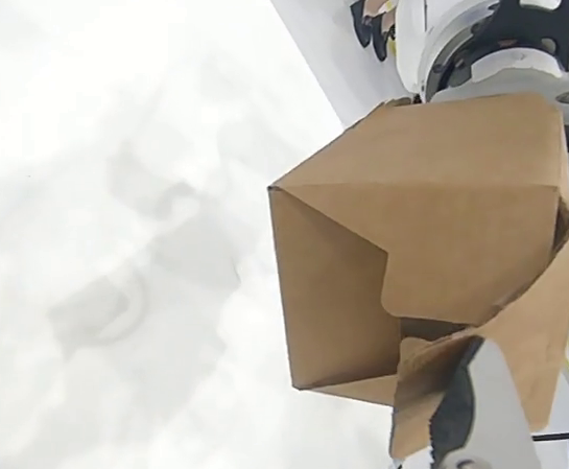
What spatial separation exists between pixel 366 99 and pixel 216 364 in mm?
2292

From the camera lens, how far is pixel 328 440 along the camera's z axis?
47.3cm

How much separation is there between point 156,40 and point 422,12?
225 mm

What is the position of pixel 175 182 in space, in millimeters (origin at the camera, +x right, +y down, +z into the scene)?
(-88, -43, 412)

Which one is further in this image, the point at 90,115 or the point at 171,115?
the point at 171,115

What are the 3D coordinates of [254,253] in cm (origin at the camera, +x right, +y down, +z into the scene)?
(-2.8, 1.8, 47.0)

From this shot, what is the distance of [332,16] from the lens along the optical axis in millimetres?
2516

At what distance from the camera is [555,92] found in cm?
24.0

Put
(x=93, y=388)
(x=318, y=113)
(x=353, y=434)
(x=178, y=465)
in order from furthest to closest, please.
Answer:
(x=318, y=113)
(x=353, y=434)
(x=178, y=465)
(x=93, y=388)

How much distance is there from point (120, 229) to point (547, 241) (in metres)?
0.283

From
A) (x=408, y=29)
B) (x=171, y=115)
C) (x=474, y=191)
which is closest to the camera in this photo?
(x=474, y=191)

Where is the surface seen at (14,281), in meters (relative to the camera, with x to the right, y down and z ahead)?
(-0.156, 0.025, 0.271)

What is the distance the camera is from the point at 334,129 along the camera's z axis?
0.686 metres

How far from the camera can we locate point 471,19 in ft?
0.966

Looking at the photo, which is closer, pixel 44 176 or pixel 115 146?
pixel 44 176

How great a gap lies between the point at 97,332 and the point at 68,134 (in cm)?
14.0

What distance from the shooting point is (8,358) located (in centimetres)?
25.2

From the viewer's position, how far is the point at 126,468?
0.938 feet

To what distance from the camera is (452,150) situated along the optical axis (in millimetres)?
159

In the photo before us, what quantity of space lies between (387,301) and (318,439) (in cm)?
36.8

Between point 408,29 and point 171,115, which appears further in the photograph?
point 171,115

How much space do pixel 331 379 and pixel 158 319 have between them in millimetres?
213

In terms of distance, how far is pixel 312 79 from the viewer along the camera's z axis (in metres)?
0.679
